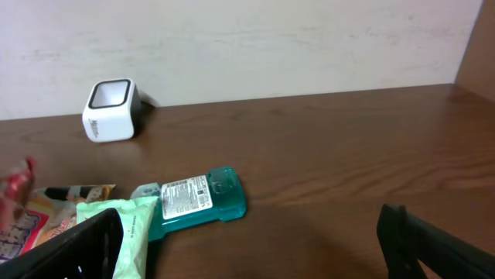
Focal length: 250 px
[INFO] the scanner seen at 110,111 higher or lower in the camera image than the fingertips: Higher
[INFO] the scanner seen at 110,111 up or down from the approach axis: Down
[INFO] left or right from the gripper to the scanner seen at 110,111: Left
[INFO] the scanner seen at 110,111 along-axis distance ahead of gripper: 35 cm
